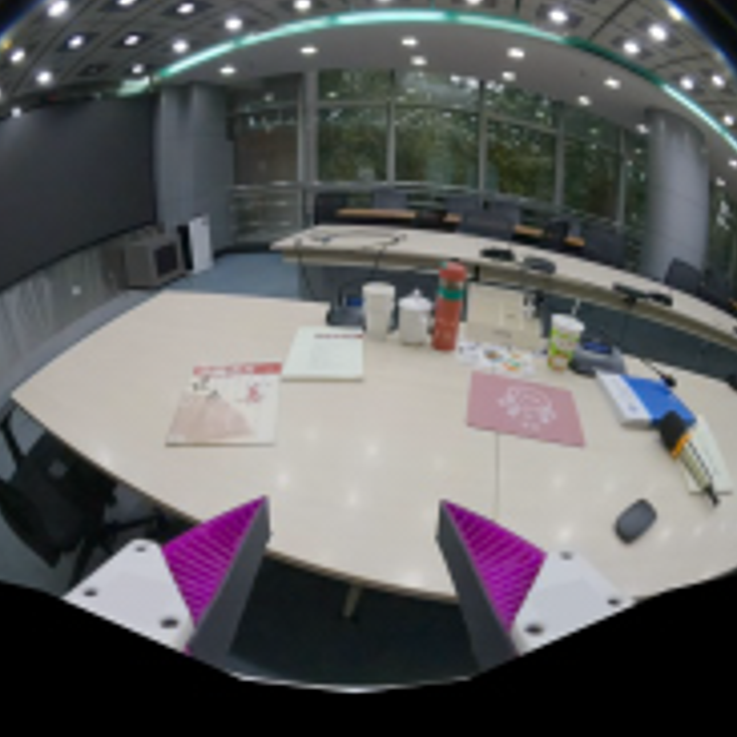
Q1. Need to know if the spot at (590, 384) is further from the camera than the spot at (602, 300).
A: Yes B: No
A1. B

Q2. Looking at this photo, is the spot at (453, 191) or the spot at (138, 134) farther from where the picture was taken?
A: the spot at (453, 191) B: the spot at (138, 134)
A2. A

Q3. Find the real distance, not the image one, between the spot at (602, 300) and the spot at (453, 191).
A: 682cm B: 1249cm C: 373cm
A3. C

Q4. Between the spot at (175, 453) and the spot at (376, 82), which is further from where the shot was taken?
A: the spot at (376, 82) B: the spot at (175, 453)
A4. A

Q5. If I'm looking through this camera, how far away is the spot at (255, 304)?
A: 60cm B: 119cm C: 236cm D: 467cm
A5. B

